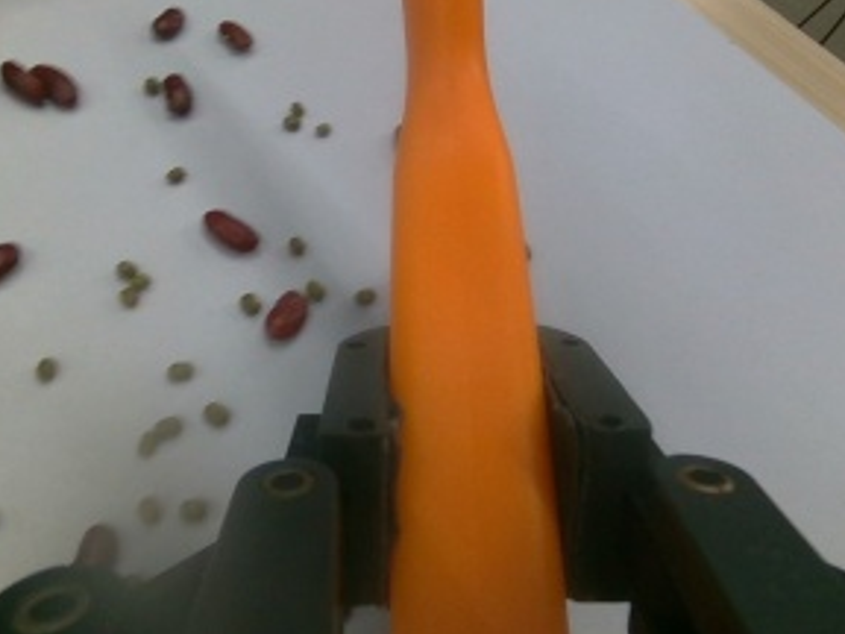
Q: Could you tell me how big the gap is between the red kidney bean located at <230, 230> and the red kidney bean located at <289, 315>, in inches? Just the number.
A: 0.6
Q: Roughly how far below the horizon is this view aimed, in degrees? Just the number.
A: 55
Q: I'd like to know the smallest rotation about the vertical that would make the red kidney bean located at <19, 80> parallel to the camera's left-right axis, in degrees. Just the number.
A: 27
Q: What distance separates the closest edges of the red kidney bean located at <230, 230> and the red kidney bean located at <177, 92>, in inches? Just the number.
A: 1.6
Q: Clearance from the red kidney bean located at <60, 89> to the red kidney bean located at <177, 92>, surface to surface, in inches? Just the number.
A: 0.9
